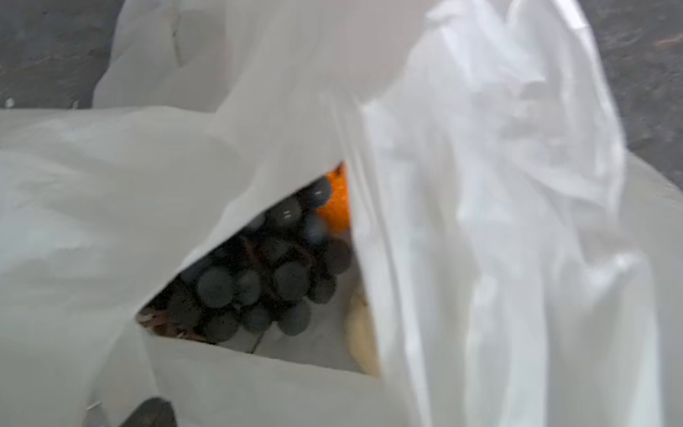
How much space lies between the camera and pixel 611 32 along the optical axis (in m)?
0.504

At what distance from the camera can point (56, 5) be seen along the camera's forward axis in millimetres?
353

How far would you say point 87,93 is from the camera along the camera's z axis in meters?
0.344

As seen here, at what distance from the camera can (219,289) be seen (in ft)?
0.944

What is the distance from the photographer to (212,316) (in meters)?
0.295

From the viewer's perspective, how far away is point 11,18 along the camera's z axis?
1.127 feet

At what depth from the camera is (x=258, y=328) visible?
0.305 m

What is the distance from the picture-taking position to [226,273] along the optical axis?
0.954ft

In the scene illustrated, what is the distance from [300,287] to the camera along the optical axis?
30.0 cm
